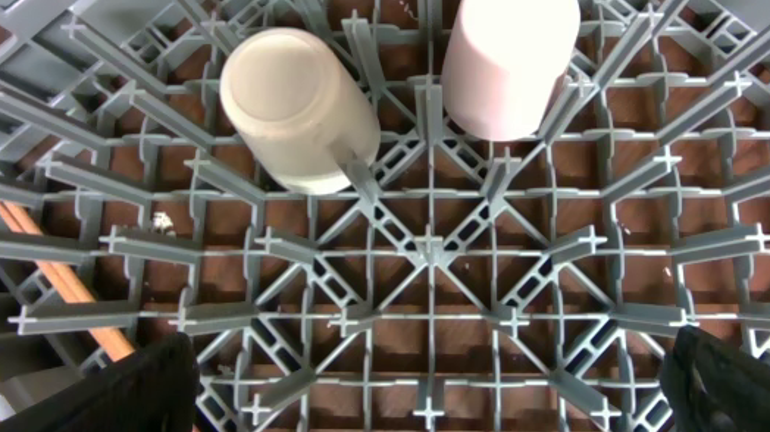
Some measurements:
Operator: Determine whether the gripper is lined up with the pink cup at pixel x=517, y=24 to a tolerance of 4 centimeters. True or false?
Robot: False.
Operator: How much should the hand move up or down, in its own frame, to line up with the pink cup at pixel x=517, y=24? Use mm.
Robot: 52 millimeters up.
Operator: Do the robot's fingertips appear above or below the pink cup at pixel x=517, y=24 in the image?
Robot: Below.
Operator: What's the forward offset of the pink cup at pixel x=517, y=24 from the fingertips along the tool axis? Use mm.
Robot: 168 millimeters.
